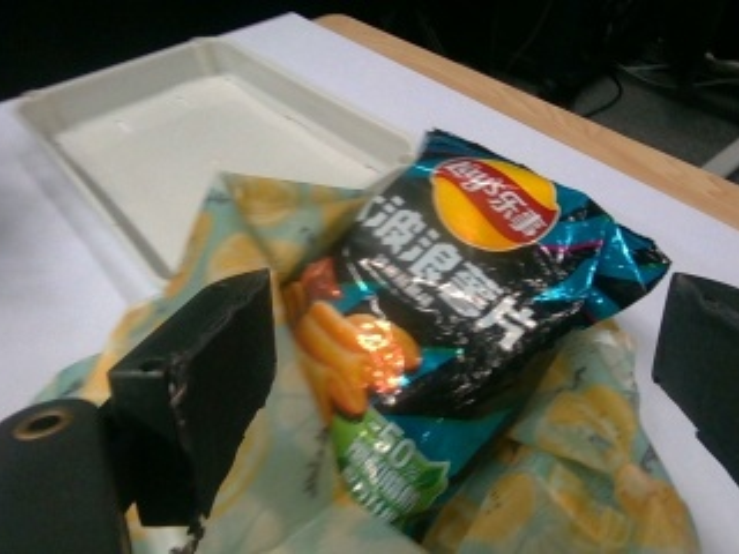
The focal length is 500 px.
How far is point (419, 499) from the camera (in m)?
0.198
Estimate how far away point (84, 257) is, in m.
0.357
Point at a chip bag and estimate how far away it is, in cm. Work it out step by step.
Position in the image: (481, 261)
Opposite edges: (352, 226), (528, 394)
Size in pixels = √((528 − 352)² + (394 − 226)²) = 243 px
True size ≈ 11.1 cm
Distance from the camera = focal length × true size ÷ size in pixels = 500 × 11.1 ÷ 243 = 22.8 cm
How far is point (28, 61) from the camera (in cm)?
97.9
